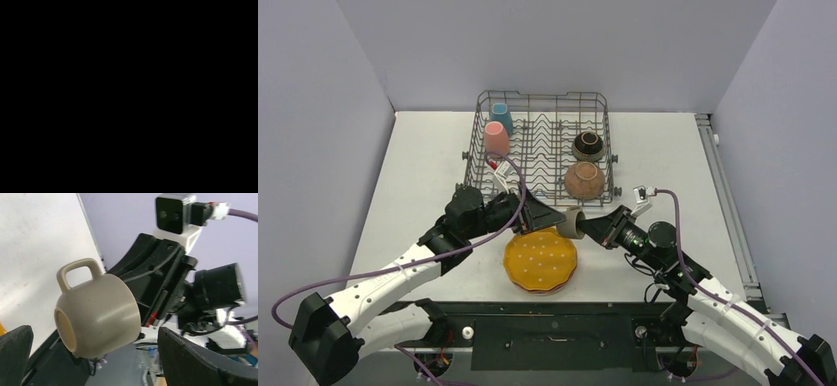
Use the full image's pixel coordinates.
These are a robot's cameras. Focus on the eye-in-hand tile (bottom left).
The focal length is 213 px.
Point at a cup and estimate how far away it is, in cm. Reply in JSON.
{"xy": [98, 315], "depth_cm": 15.5}
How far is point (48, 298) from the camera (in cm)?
46.6
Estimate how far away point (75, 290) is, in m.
0.17
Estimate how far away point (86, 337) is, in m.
0.15
